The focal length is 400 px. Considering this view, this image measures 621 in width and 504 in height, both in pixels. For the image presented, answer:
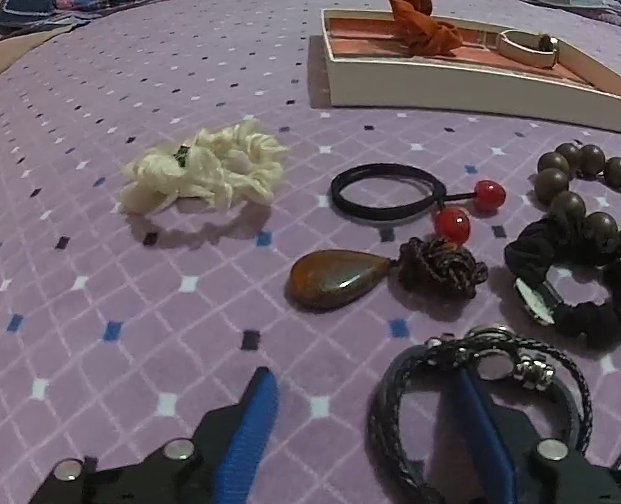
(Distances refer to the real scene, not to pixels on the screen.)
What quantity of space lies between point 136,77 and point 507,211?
379 millimetres

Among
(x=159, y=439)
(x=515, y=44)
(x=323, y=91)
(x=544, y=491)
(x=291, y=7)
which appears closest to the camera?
(x=544, y=491)

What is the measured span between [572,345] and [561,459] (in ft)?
0.244

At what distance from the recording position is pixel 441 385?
0.383ft

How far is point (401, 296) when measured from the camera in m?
0.145

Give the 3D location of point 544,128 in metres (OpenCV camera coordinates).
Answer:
(0.173, -0.096, 0.253)

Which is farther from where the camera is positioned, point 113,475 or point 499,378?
point 499,378

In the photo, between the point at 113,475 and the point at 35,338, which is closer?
the point at 113,475

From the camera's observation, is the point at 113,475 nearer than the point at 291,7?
Yes

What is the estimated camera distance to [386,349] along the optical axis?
12.9 centimetres

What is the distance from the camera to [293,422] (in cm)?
11.3

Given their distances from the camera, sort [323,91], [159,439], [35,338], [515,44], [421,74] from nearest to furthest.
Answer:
[159,439], [35,338], [421,74], [323,91], [515,44]

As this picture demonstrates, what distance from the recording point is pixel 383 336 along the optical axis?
0.133 metres

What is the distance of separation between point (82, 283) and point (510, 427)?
167 mm

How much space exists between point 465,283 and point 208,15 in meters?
0.711

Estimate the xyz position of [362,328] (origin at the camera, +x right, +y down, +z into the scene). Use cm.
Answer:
(1.8, 2.7, 13.6)

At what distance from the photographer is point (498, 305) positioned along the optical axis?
5.40 inches

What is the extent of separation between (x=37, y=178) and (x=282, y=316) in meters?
0.211

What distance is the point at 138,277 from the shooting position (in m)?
0.155

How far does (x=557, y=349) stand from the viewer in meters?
0.110

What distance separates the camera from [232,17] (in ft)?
1.886

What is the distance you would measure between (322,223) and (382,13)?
14.64 inches

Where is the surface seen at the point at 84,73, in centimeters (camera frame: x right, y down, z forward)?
(-30.4, -23.3, 42.6)
